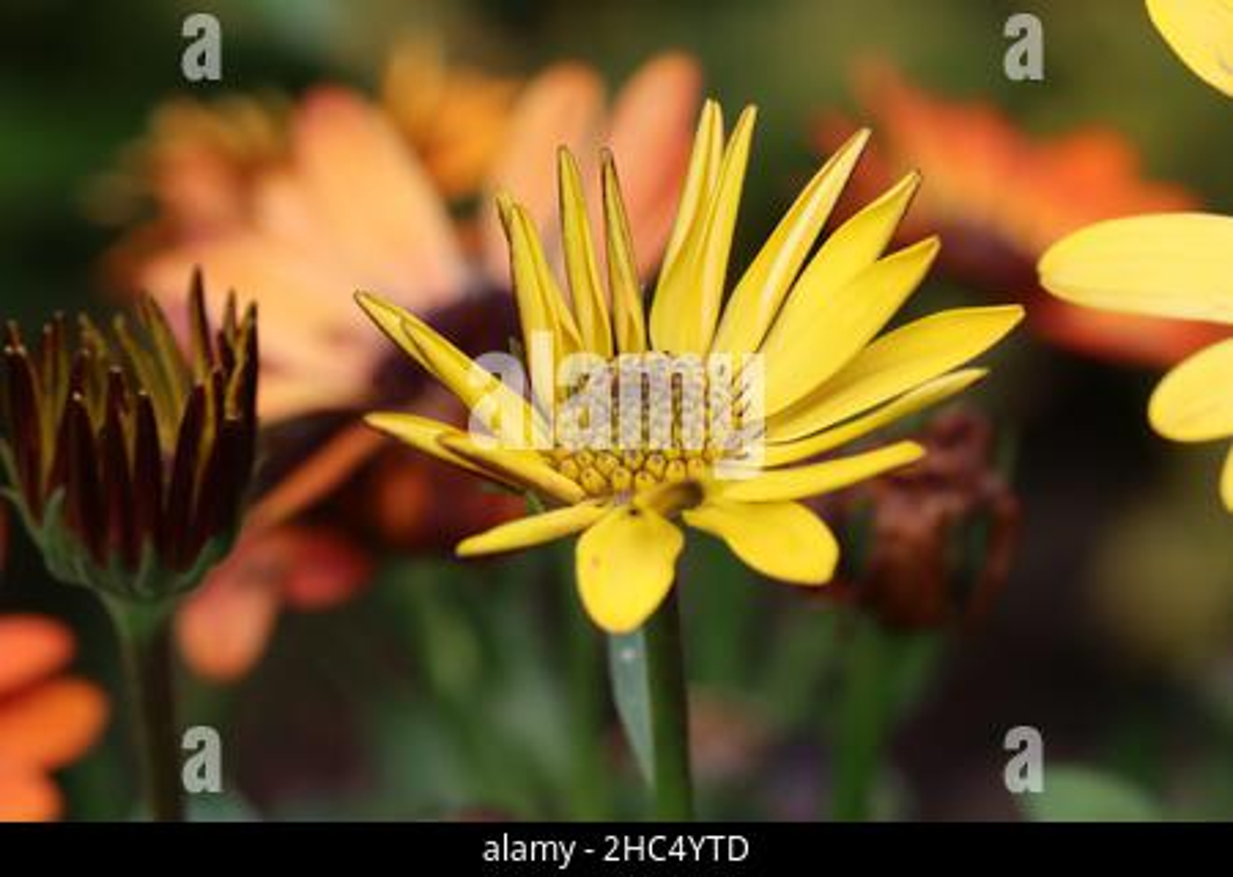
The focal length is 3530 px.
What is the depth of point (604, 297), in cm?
27.6
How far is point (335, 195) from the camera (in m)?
0.35
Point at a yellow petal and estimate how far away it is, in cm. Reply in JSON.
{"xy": [897, 365], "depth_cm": 25.7}
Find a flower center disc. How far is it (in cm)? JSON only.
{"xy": [650, 420], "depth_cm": 27.4}
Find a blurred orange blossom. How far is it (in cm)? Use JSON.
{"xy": [387, 237], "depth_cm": 35.1}
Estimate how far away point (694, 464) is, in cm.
27.2
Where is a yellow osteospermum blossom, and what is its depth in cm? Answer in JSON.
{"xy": [700, 379], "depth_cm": 27.4}
